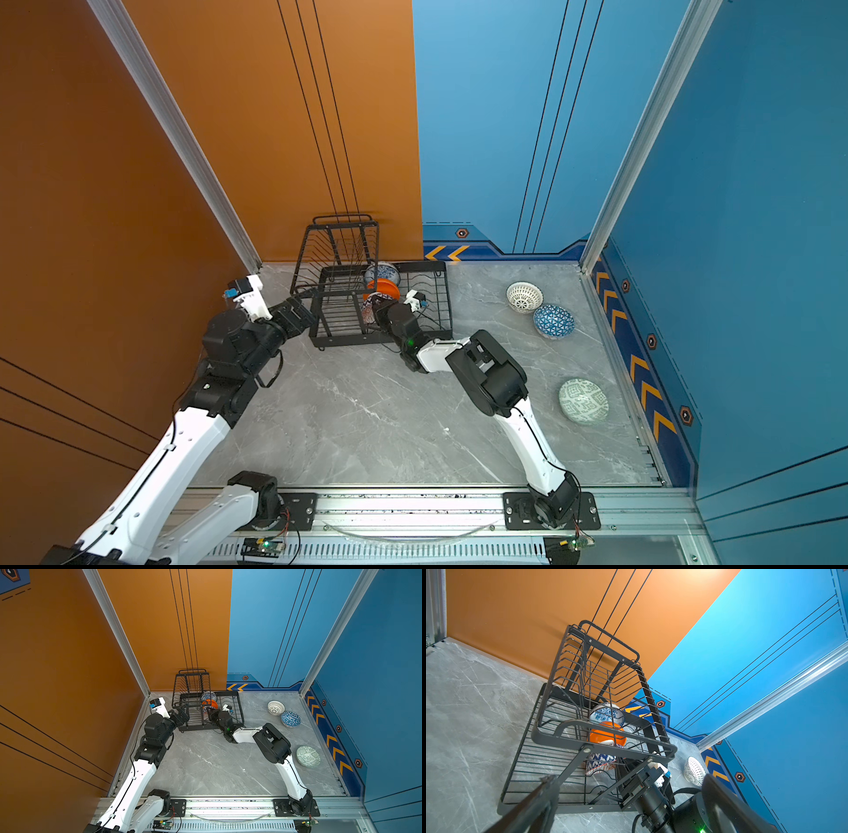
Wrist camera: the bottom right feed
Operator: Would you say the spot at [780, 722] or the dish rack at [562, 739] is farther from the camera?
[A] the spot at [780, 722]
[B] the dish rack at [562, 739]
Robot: A
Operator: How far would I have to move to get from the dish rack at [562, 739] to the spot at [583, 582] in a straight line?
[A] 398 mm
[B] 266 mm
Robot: A
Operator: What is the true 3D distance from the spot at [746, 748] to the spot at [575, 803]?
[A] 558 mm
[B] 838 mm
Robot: B
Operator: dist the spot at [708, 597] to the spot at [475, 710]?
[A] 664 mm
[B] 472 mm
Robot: A
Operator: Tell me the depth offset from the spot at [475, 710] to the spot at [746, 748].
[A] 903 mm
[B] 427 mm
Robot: B
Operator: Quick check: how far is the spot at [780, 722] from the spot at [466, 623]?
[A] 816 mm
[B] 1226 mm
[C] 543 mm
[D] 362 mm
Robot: B
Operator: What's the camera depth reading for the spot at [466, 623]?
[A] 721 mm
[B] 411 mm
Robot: B
